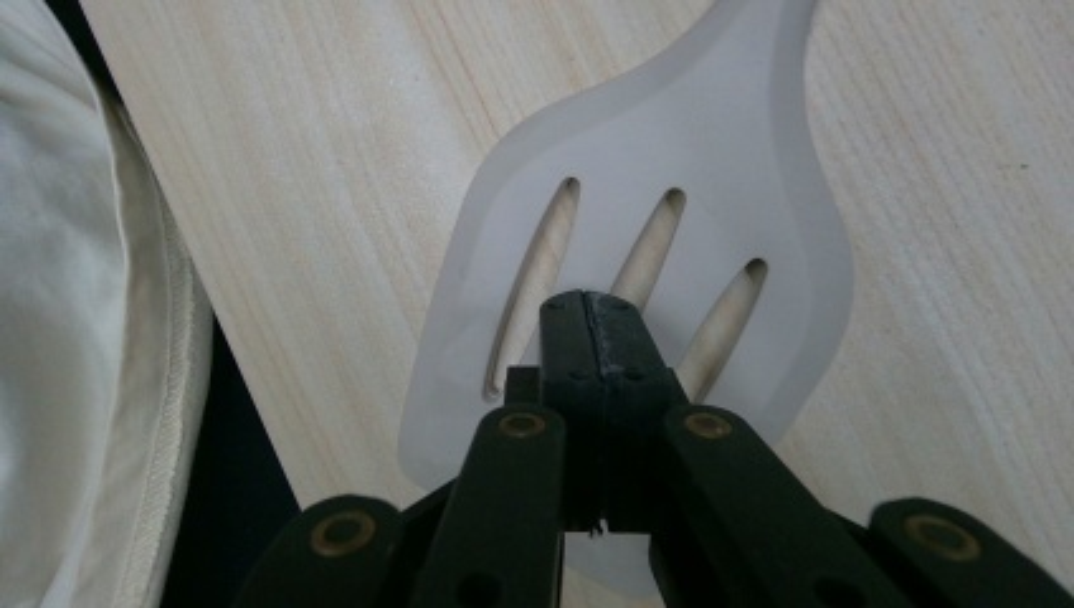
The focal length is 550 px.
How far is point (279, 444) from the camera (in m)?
0.127
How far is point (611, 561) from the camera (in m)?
0.095
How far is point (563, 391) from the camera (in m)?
0.076
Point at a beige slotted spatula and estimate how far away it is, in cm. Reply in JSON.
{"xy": [649, 196], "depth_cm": 11.0}
